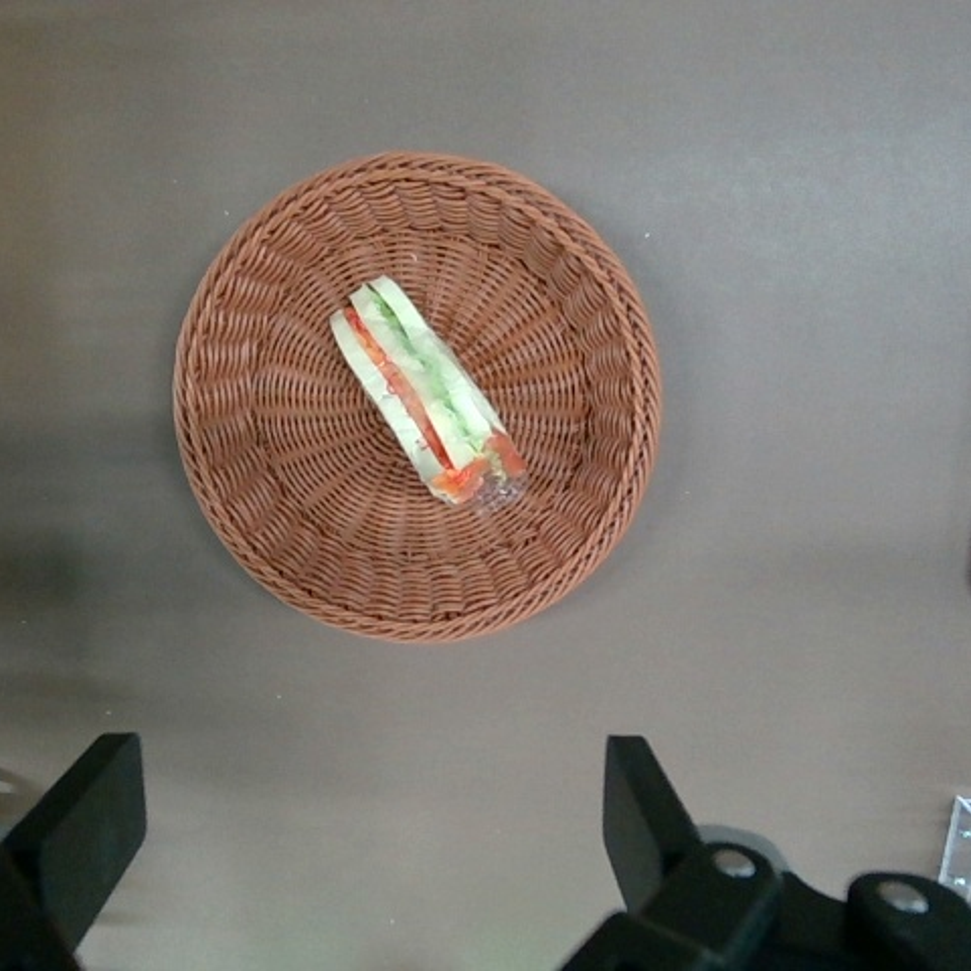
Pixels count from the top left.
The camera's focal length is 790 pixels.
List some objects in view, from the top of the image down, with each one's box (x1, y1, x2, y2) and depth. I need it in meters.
round brown wicker basket: [174, 154, 659, 641], 0.527 m
plastic-wrapped bread: [330, 277, 526, 506], 0.405 m

